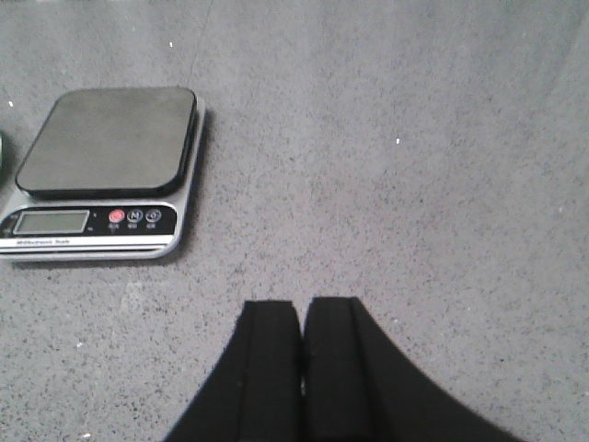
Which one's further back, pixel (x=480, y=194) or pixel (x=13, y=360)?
pixel (x=480, y=194)
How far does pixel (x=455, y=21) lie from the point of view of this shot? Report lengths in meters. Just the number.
0.614
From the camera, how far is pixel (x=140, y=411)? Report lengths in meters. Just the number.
0.287
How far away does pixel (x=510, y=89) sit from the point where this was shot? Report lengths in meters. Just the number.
0.505
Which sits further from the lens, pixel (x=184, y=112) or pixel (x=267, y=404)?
pixel (x=184, y=112)
